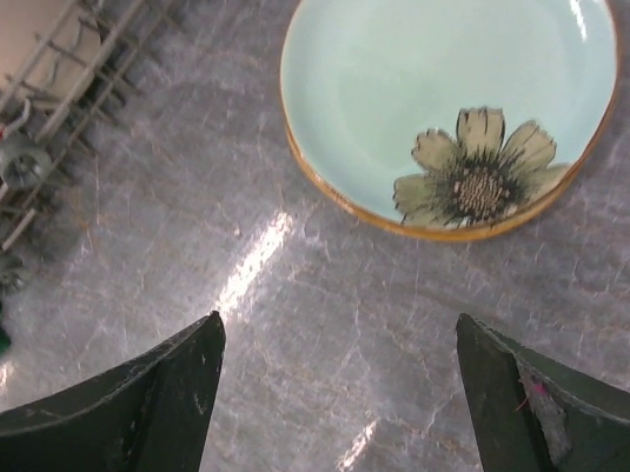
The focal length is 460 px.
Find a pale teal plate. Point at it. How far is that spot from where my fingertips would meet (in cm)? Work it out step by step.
Where the fingertips would meet: at (339, 329), depth ~ 14.9 cm
Pale teal plate: at (448, 104), depth ~ 28.9 cm
Forward = object depth - fingertip depth = 28.9 - 14.9 = 14.0 cm
Right of the fingertips ~ 6.7 cm
Down from the fingertips ~ -12.2 cm
Straight-line distance = sqrt(forward**2 + right**2 + down**2) = sqrt(14.0**2 + 6.7**2 + (-12.2)**2) = 19.7 cm
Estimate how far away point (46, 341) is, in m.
0.362
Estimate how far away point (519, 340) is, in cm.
29.7
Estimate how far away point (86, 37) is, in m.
0.327
